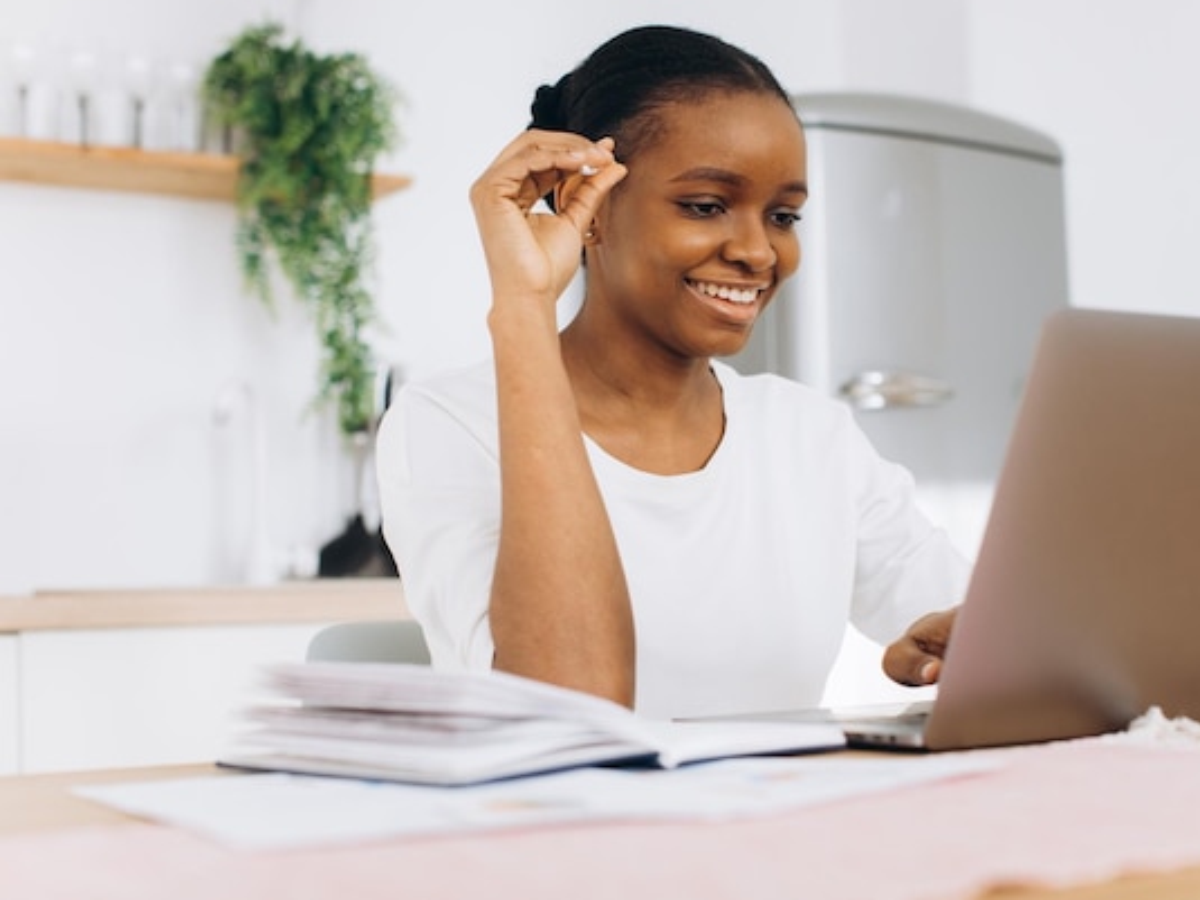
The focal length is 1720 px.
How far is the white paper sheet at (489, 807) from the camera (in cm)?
70.0
